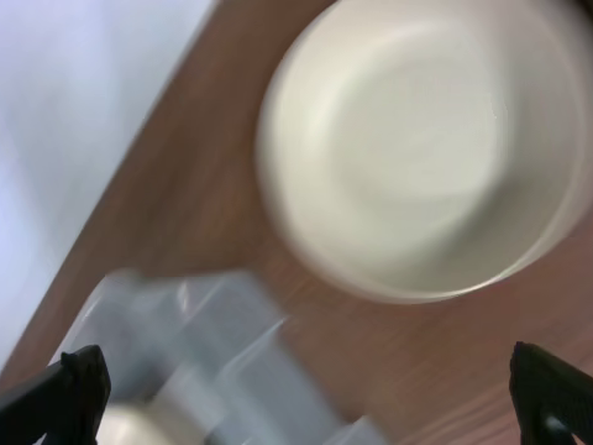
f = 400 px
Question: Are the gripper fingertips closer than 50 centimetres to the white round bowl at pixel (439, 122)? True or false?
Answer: True

